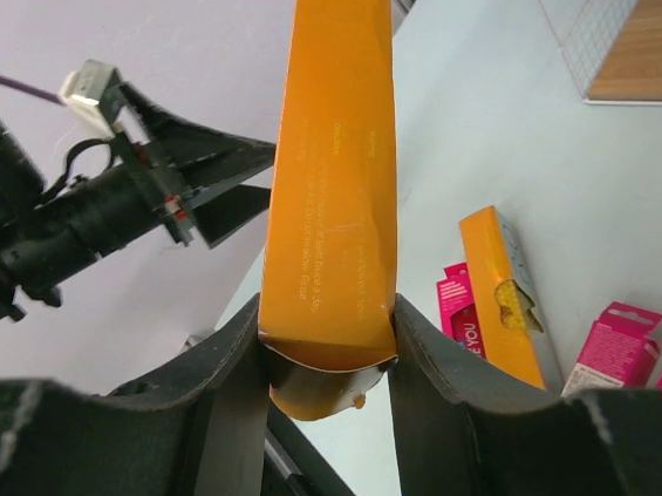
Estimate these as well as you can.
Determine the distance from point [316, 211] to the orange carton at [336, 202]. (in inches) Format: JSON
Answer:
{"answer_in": 0.3}
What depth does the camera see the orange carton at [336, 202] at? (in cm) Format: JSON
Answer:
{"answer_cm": 14.0}
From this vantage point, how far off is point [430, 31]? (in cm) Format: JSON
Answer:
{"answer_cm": 73.6}
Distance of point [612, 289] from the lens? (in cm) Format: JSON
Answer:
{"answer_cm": 37.7}
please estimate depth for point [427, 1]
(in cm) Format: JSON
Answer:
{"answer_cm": 78.3}
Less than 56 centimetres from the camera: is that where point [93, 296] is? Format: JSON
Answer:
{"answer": false}
